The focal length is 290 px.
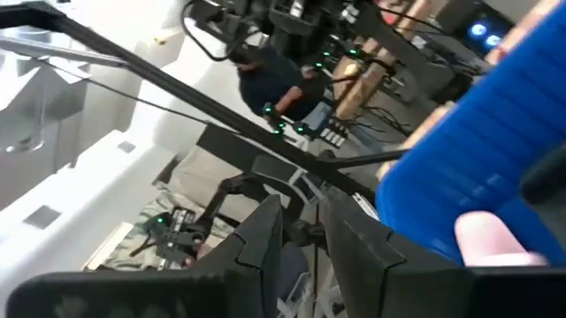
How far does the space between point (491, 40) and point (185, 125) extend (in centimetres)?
343.0

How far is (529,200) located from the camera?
15.00 inches

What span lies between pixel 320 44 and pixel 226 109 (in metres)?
0.34

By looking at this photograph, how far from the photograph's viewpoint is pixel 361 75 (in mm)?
1743

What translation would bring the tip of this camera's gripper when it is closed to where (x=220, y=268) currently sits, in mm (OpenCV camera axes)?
(-23, 4, -52)

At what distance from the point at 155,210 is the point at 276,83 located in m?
1.62

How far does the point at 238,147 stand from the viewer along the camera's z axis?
364.5 centimetres

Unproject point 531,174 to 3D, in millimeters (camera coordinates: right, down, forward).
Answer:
(327, 23, 375)

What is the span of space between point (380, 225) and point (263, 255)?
35 millimetres

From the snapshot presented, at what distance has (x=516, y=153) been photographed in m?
0.46

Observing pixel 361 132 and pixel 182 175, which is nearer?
pixel 361 132

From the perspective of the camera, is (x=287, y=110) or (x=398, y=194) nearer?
(x=398, y=194)

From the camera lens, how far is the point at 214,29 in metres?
1.91

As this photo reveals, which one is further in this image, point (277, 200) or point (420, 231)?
point (420, 231)

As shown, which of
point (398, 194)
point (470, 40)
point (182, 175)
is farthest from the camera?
point (182, 175)

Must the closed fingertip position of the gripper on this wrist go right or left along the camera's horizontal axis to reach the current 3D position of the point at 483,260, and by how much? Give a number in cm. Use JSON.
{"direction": "right", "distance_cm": 28.7}

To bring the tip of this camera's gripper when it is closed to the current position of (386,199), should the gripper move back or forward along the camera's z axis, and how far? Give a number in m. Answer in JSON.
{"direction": "forward", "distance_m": 0.410}

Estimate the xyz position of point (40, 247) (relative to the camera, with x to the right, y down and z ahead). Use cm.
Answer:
(-236.5, 89.5, 280.5)

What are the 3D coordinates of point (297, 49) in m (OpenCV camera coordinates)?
(0.026, -0.176, 0.470)

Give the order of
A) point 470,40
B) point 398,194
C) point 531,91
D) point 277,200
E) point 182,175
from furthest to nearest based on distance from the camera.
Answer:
point 182,175 > point 470,40 > point 398,194 > point 531,91 > point 277,200

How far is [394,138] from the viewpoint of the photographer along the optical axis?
1.86 m

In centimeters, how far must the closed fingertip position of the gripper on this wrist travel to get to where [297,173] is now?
260.3

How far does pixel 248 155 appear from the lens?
3.61m

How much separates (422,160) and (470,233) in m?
0.14

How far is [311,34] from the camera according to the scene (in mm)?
465

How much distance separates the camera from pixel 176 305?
0.116 ft

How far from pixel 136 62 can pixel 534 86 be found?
76.1 centimetres
